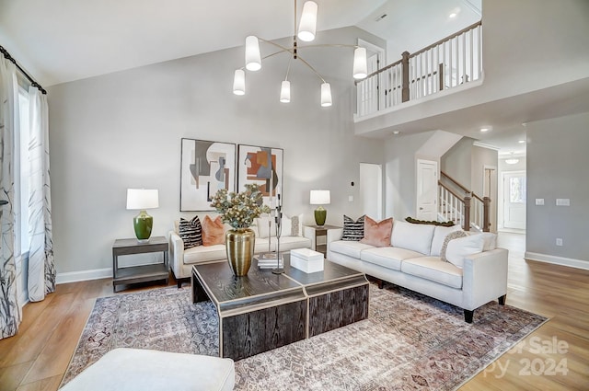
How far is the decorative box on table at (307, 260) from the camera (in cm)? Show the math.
Opposite edges: (289, 260), (324, 260)
Actual span ≈ 33.7 cm
Apparent span = 324 - 289 = 35 px
Focal length ≈ 270 px
Distance = focal length * actual span / apparent span = 270 * 33.7 / 35 = 260.0 cm
